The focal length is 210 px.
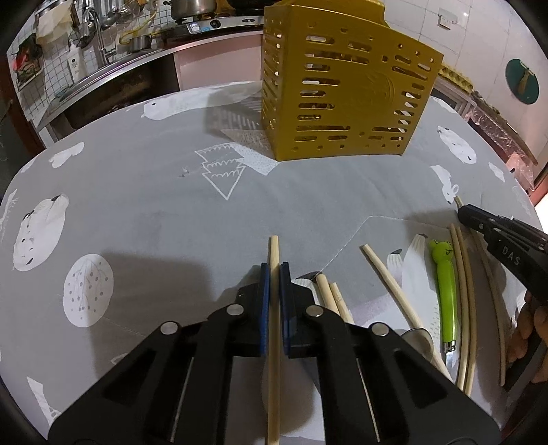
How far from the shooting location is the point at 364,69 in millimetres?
117

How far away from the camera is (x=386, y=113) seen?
0.505 feet

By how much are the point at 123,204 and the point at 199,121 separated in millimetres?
121

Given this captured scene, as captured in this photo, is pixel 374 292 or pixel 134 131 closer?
pixel 374 292

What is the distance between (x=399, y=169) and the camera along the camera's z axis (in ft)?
0.61

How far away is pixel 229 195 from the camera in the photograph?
0.15 m

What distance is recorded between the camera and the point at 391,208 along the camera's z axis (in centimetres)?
15.7

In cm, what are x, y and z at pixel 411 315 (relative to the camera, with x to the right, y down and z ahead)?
(9.0, 6.4, 10.7)

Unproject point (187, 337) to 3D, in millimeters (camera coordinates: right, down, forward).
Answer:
(-32, 44, 64)

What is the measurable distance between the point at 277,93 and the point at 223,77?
1036mm

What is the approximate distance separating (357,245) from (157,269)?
0.13 meters

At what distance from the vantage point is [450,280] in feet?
0.36

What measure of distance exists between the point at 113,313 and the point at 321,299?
0.14 m

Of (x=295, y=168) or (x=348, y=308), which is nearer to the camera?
(x=348, y=308)

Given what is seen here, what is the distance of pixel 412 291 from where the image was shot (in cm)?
11.8

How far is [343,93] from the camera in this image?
0.440 feet

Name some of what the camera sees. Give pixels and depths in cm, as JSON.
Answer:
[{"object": "wooden chopstick", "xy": [274, 253], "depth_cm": 12.7}, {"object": "grey cloth", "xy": [154, 212], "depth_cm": 14.2}, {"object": "green frog-handled utensil", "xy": [445, 284], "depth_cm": 11.2}, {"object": "yellow slotted utensil holder", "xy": [342, 92], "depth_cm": 13.3}]

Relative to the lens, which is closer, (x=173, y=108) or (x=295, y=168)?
(x=295, y=168)
